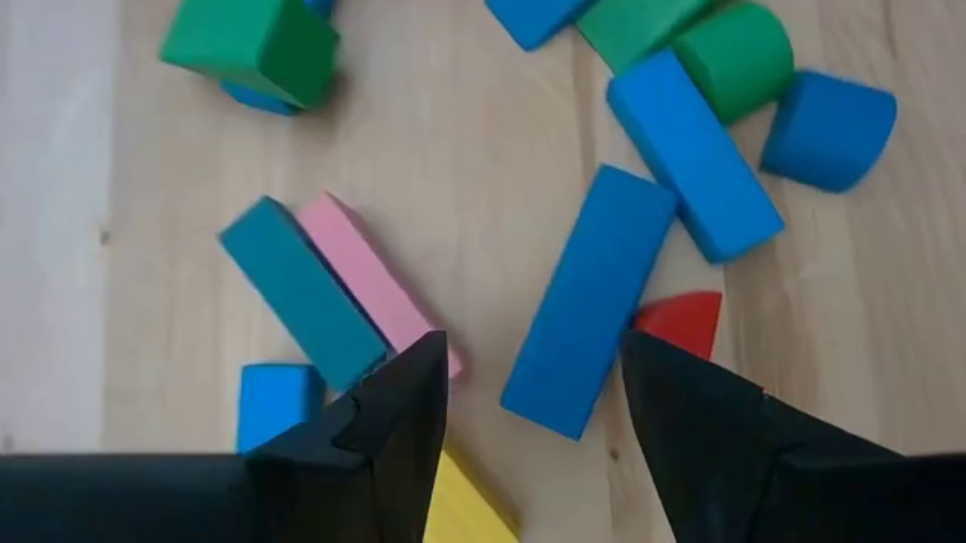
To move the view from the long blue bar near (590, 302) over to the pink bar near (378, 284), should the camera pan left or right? Left.
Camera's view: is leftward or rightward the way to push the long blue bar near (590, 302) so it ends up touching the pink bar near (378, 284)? Leftward.
